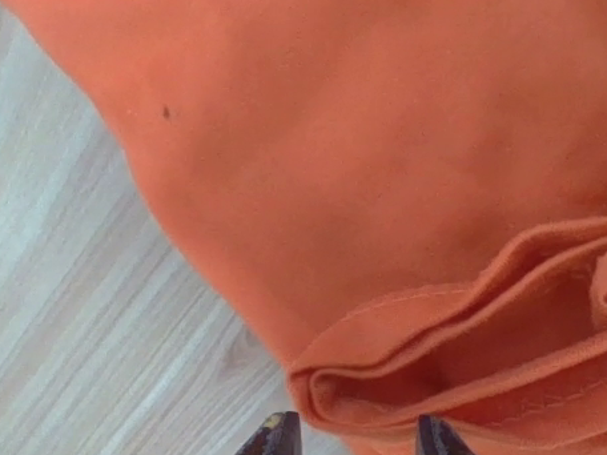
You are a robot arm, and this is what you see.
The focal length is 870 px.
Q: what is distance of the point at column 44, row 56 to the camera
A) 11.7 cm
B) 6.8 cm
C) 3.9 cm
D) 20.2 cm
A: D
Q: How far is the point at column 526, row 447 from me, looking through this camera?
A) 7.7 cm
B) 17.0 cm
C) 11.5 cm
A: B
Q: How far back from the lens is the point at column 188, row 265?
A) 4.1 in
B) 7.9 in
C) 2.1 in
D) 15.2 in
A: B
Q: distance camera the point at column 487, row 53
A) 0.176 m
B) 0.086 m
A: A
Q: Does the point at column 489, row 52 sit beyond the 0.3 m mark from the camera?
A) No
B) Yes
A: A
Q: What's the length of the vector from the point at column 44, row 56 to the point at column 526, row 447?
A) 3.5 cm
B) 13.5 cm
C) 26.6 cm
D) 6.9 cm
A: B
